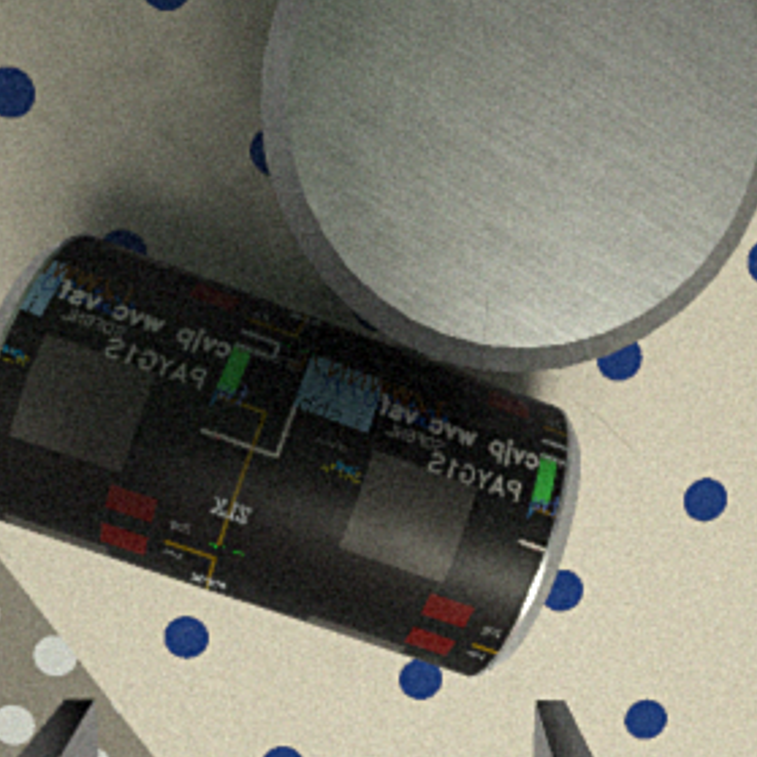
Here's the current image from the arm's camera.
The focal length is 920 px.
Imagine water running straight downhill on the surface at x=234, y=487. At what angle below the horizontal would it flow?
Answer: 1°
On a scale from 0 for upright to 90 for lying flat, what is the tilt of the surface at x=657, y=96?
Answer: 90°
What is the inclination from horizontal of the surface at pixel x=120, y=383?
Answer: 19°
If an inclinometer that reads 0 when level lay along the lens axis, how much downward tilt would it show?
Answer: 83°
